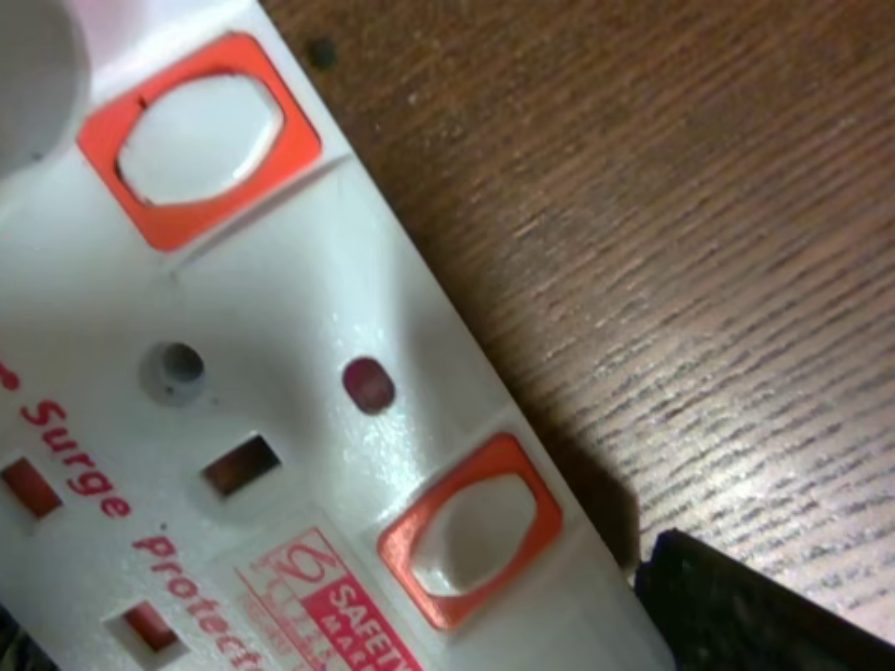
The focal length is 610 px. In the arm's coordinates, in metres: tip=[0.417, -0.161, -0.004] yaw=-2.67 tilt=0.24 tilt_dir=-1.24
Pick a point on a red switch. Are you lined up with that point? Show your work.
Red switch: pixel (459, 528)
Going straight down, the gripper lands at: (360, 555)
Gap right in the image ≈ 0.011 m
Gap up in the image ≈ 0.016 m
Image right, in the arm's axes = (cos(yaw), sin(yaw)) = (cos(-2.67), sin(-2.67)) = (-0.891, -0.454)
Image up, in the arm's axes = (-sin(yaw), cos(yaw)) = (0.454, -0.891)
Move = gap right × image right + gap up × image up = 0.011 × (-0.891, -0.454) + 0.016 × (0.454, -0.891) = (-0.003, -0.019) m
Goal = tip + move = (0.417, -0.161) + (-0.003, -0.019) = (0.414, -0.180) m
Distance to move = √((-0.003)² + (-0.019)²) = 0.019 m
Lined up (within 0.02 m)? 0.019 < 0.02, so yes
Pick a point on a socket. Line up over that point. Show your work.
Socket: pixel (237, 410)
Going straight down, the gripper lands at: (360, 555)
Gap right in the image ≈ -0.015 m
Gap up in the image ≈ 0.031 m
Image right, in the arm's axes = (cos(yaw), sin(yaw)) = (cos(-2.67), sin(-2.67)) = (-0.891, -0.454)
Image up, in the arm's axes = (-sin(yaw), cos(yaw)) = (0.454, -0.891)
Move = gap right × image right + gap up × image up = -0.015 × (-0.891, -0.454) + 0.031 × (0.454, -0.891) = (0.027, -0.021) m
Goal = tip + move = (0.417, -0.161) + (0.027, -0.021) = (0.444, -0.182) m
Distance to move = √(0.027² + (-0.021)²) = 0.034 m
Lined up already (within 0.02 m)? 0.034 ≥ 0.02, so no
